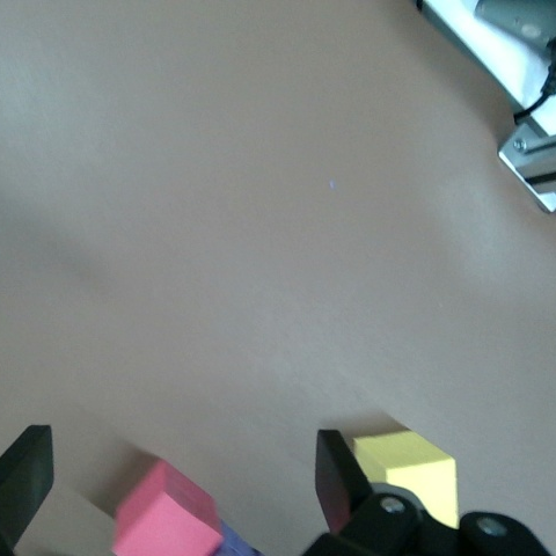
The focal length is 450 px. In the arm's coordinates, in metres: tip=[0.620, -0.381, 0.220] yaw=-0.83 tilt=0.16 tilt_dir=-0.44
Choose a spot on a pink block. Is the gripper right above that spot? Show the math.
Pink block: at (167, 518)
Going straight down, the gripper lands at: (162, 349)
Offset right in the image ~ -0.001 m
Offset up in the image ~ -0.117 m
Image right, in the arm's axes = (cos(yaw), sin(yaw)) = (cos(-0.83), sin(-0.83)) = (0.675, -0.738)
Image up, in the arm's axes = (-sin(yaw), cos(yaw)) = (0.738, 0.675)
Move = offset right * image right + offset up * image up = -0.001 * (0.675, -0.738) + (-0.117) * (0.738, 0.675) = (-0.087, -0.078) m
Target = tip + move = (0.620, -0.381) + (-0.087, -0.078) = (0.533, -0.459) m
Length of the move = sqrt((-0.087)**2 + (-0.078)**2) = 0.117 m
Lined up (within 0.02 m)? 0.117 >= 0.02, so no
